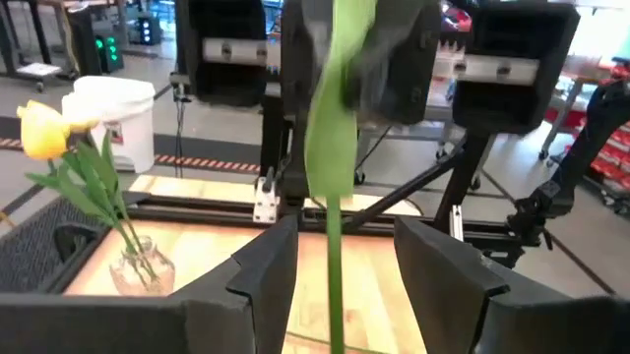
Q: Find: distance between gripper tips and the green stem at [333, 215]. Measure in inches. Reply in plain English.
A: Measured at the fingertips, my distance to the green stem at [333, 215] is 0.4 in.
